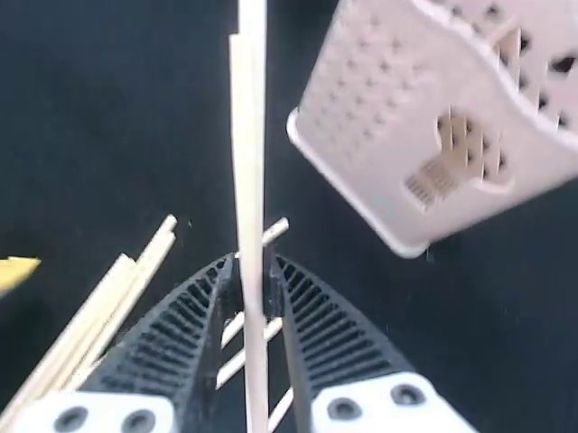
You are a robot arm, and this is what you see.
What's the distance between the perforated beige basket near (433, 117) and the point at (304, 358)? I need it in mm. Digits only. 163
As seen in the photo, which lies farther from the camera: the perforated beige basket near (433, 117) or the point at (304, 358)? perforated beige basket near (433, 117)
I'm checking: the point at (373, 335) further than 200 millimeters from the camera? nope
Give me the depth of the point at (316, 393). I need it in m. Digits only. 0.082
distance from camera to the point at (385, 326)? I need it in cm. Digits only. 28.9
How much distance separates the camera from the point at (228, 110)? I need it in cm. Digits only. 31.9
